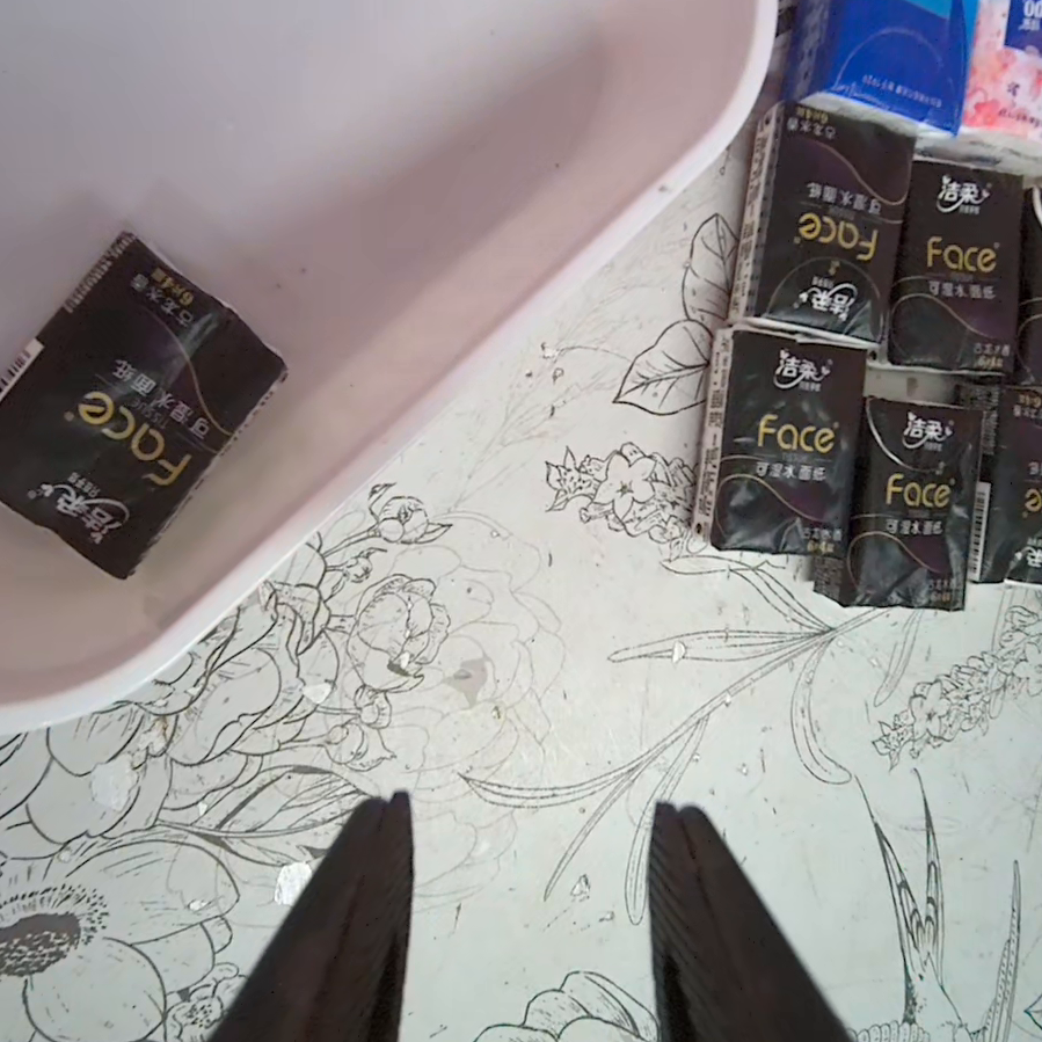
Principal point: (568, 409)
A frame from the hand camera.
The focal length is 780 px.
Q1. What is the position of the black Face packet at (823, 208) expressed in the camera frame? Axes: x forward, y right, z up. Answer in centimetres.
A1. (23.3, 8.6, 5.5)

